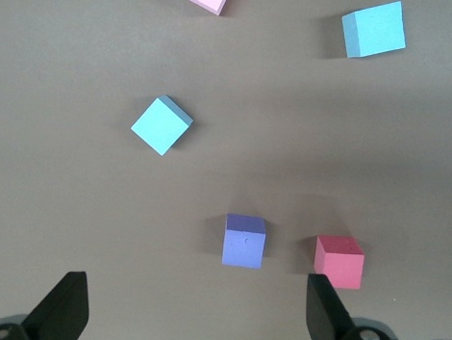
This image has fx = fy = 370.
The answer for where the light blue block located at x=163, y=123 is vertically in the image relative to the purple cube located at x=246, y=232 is up.
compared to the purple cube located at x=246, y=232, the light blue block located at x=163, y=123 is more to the left in this shot.
